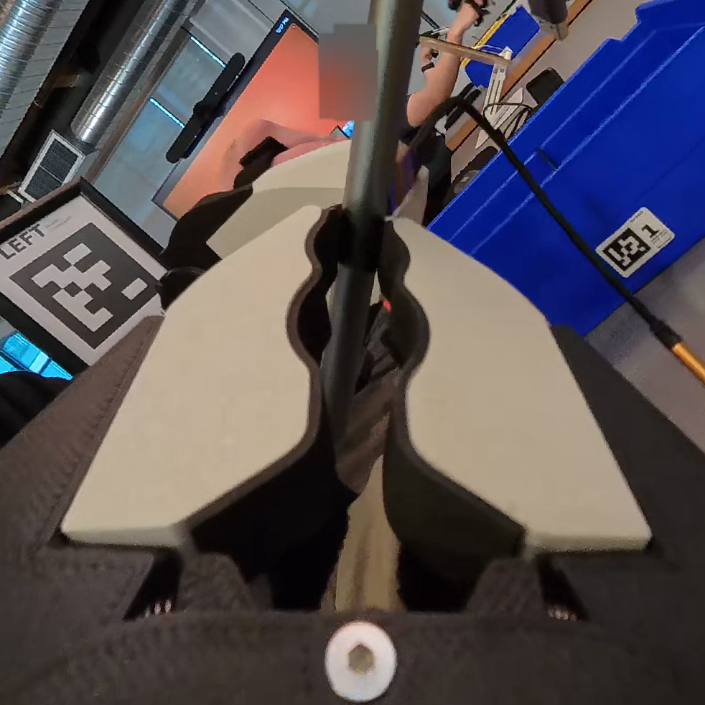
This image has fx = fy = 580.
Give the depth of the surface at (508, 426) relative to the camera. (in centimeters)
The depth is 7.8 cm.
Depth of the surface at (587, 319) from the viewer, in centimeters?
39.7 cm.
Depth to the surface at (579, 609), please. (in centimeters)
Approximately 6.2 cm.
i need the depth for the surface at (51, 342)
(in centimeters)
About 79.5 cm.
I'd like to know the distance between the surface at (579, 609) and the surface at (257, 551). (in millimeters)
About 36 mm, straight-line.
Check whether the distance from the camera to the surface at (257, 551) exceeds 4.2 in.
No.
